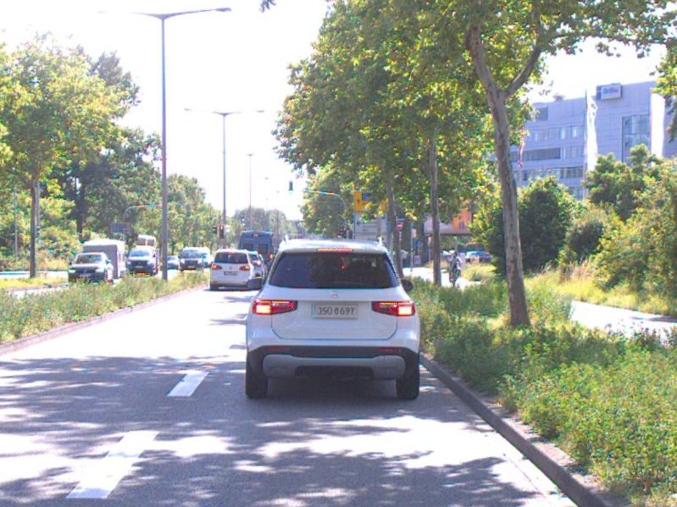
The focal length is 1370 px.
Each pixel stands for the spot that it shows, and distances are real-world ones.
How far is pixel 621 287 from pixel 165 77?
18.6 meters

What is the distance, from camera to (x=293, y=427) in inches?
471

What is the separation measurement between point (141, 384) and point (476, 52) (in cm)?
1108

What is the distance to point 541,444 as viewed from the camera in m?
10.00

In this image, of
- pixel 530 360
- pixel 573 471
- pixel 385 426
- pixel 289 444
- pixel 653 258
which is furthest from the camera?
pixel 653 258

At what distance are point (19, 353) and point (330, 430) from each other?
9.72 metres

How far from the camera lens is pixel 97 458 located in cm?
1011

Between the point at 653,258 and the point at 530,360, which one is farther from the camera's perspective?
the point at 653,258

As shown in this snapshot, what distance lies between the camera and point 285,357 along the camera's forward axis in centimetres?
1343

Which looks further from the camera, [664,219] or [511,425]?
[664,219]

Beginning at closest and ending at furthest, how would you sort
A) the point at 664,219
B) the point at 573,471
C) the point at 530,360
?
the point at 573,471
the point at 530,360
the point at 664,219

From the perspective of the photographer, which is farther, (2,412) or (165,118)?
(165,118)

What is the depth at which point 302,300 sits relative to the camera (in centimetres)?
1356

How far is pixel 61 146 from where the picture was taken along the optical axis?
6747cm

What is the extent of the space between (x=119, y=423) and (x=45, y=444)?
4.87 ft

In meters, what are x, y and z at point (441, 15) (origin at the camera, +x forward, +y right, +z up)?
(23.80, 1.78, 3.95)

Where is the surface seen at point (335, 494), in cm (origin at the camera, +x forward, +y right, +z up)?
(861, -2, -145)

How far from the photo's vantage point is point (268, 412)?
1308 centimetres

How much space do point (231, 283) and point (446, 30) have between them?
32.4 m

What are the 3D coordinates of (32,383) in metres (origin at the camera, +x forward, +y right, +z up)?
(15.94, -3.58, -1.44)

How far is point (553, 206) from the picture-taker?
230 feet

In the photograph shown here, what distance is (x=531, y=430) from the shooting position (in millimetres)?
10917

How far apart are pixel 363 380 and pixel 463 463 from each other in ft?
14.1
